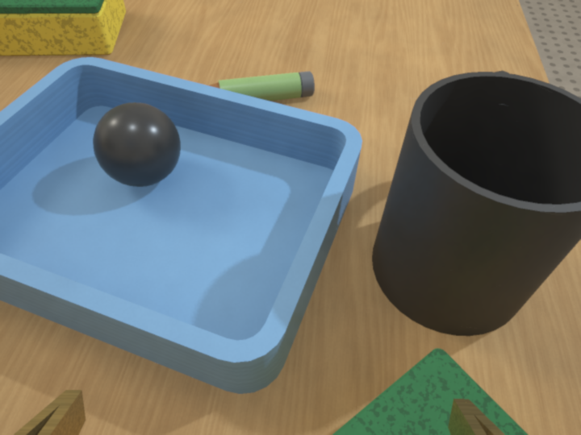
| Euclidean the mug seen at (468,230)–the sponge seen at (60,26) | 30.0 centimetres |
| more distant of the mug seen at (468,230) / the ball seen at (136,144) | The ball |
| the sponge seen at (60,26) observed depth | 31.1 centimetres |
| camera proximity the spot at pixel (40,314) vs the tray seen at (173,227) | The spot at pixel (40,314) |
